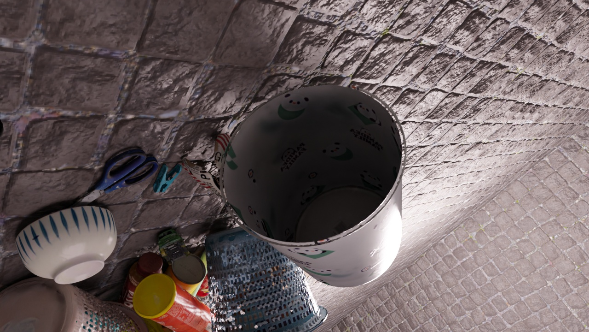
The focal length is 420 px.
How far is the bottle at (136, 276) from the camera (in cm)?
76.2
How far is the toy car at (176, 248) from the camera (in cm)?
73.1
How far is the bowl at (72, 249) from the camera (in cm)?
54.4
